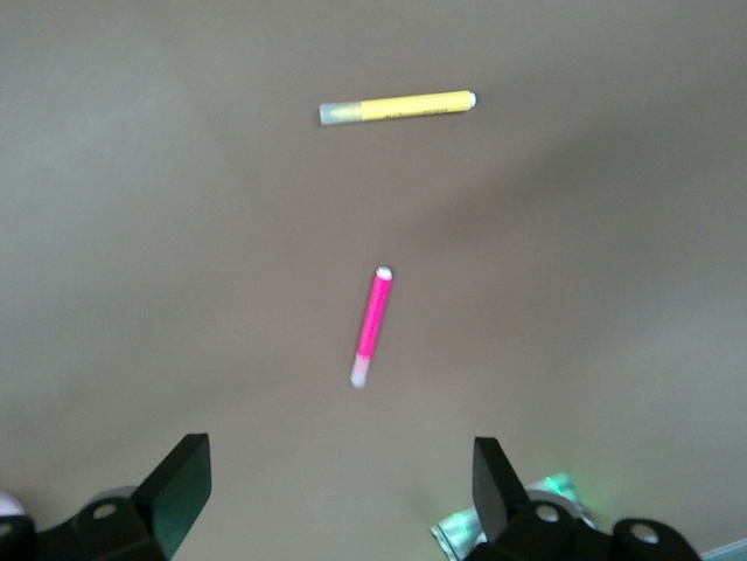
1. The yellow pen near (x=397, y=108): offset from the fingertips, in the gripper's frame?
Right: 0.031 m, up: 0.181 m, forward: 0.242 m
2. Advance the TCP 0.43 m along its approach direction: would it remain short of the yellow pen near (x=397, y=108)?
Nope
